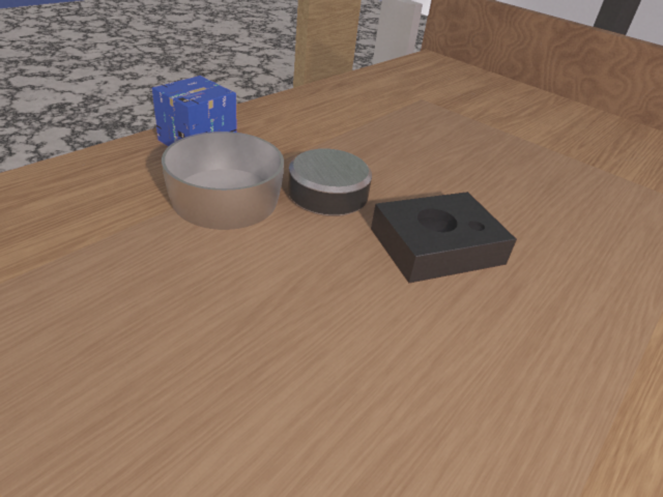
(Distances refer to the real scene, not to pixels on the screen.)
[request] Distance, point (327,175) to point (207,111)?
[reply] Approx. 15.8 cm.
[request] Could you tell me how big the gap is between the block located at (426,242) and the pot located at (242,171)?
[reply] Approx. 9.3 cm.
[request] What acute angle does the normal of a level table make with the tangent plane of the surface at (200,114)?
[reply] Approx. 0°.
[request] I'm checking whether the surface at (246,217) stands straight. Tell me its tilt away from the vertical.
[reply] Approx. 10°.
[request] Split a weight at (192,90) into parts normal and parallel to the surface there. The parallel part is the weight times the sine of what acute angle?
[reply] Approx. 0°.
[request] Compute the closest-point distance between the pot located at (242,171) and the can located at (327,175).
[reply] Approx. 0.8 cm.
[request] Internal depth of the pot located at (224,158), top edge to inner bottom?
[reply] Approx. 4.1 cm.
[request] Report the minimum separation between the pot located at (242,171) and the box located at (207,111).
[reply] Approx. 2.8 cm.
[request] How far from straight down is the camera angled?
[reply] Approx. 52°.
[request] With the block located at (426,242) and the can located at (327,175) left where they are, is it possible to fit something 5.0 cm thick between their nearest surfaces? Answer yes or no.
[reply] No.
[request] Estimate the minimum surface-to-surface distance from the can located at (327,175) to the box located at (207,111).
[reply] Approx. 10.3 cm.
